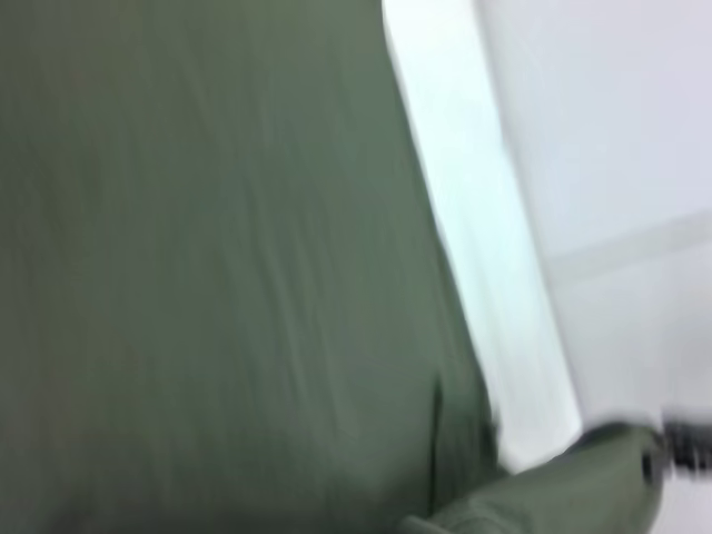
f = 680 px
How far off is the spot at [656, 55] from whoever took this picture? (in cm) Around 67 centimetres.
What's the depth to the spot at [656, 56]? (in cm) I'd estimate 67 centimetres.
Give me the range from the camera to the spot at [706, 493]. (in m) 0.78 metres or so.
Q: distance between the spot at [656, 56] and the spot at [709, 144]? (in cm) ~10 centimetres
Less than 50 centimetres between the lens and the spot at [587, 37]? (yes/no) no
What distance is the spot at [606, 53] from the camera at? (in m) Roughly 0.69 metres from the viewpoint.
